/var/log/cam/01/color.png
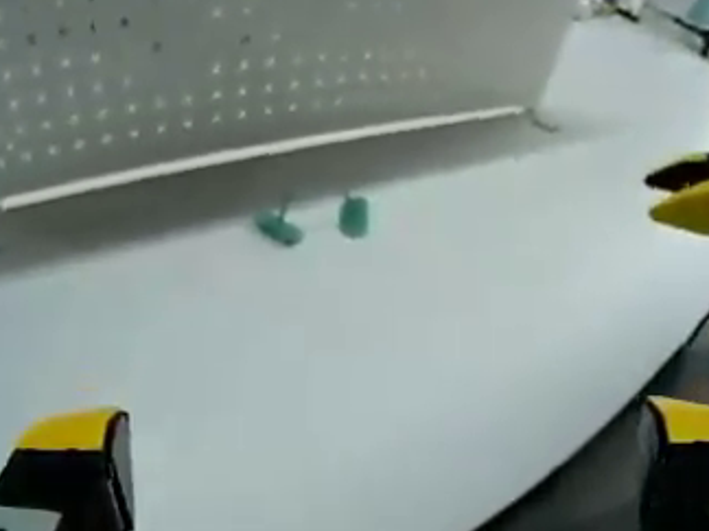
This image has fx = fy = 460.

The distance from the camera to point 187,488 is 23.7 cm.
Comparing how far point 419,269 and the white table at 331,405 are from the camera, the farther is point 419,269.
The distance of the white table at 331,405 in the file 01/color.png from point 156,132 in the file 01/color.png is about 27.5 cm.
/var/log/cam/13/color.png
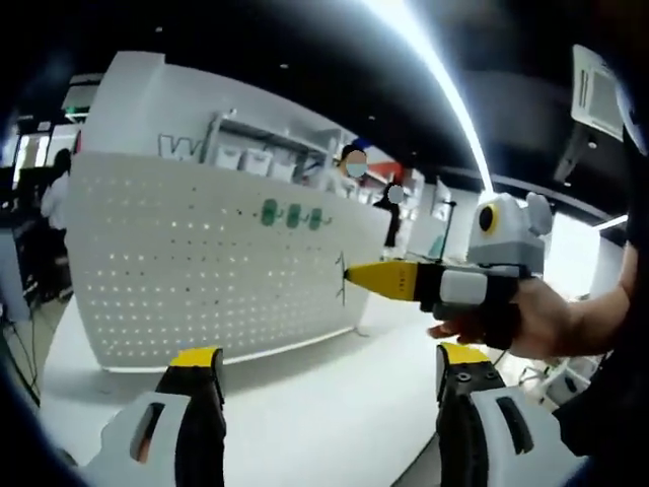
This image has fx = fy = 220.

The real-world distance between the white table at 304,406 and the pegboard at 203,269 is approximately 30.1 cm.
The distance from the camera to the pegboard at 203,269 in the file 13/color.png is 29.8 cm.
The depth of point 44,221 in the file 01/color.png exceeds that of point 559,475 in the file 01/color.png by 7.6 cm.
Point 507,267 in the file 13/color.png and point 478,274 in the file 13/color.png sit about 4.3 cm from each other.
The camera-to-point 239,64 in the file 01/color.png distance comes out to 37.0 cm.
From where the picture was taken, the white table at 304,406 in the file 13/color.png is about 31.9 cm away.
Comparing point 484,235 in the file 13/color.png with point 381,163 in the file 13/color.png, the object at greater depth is point 381,163 in the file 13/color.png.
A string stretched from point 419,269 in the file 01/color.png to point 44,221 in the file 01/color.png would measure 33.2 cm.
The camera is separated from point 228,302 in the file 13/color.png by 34.4 cm.
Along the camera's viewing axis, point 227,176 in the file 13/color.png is 28.2 cm out.
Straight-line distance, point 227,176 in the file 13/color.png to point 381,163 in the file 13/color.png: 453.4 cm.
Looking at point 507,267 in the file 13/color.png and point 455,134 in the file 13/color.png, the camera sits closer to point 507,267 in the file 13/color.png.
